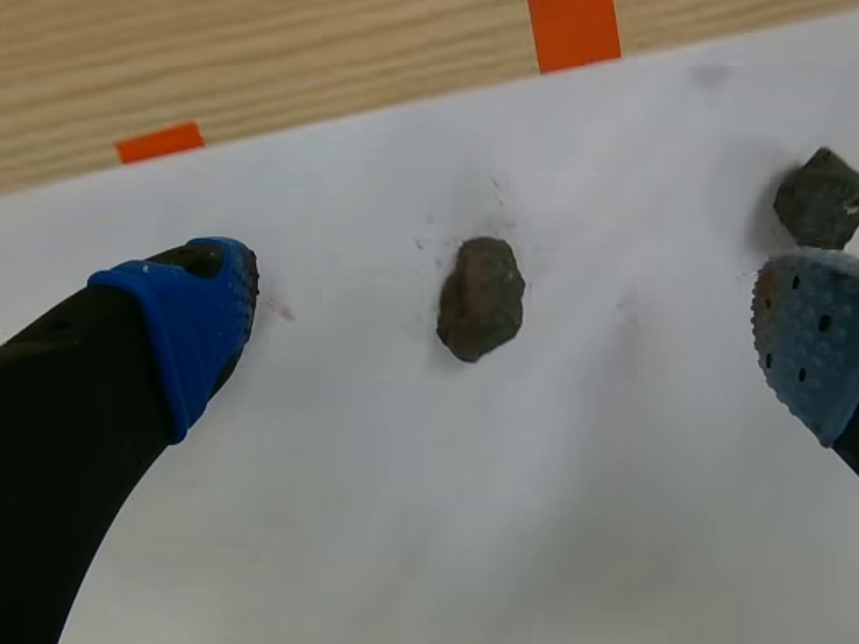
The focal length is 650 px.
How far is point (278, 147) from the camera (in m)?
0.15
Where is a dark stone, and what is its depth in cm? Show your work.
Location: (826, 199)
Endpoints: (795, 237), (850, 168)
Size in pixels = √((850 - 795)² + (237 - 168)²) = 88 px
Actual size ≈ 2.0 cm
Depth = focal length × actual size / size in pixels = 650 × 2.0 / 88 = 14.8 cm
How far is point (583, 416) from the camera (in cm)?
17.5
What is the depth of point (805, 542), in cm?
19.0
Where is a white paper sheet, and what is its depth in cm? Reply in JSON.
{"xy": [608, 483], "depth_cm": 18.1}
